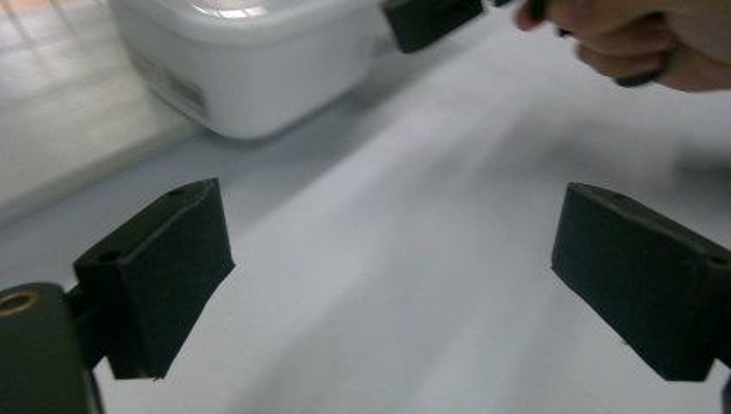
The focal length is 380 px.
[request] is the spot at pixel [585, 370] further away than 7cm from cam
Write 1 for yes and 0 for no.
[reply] 1
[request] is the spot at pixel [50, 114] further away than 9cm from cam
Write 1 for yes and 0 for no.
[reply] 1
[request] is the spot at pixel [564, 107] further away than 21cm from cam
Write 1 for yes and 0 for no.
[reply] 1
